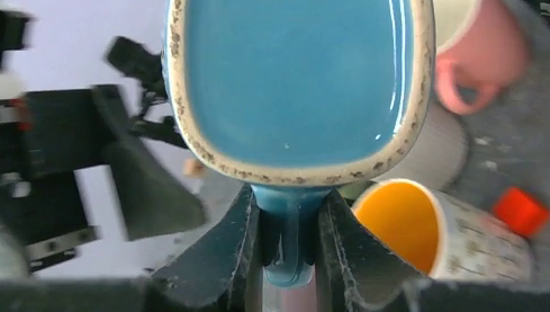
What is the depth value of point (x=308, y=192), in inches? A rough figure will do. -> 4 in
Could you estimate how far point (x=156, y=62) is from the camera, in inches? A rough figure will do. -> 25 in
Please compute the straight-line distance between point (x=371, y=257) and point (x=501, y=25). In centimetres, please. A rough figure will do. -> 34 cm
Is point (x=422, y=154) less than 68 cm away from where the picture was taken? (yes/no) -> Yes
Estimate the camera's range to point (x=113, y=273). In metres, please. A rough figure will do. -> 0.88 m
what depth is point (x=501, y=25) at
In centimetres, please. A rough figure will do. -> 36 cm
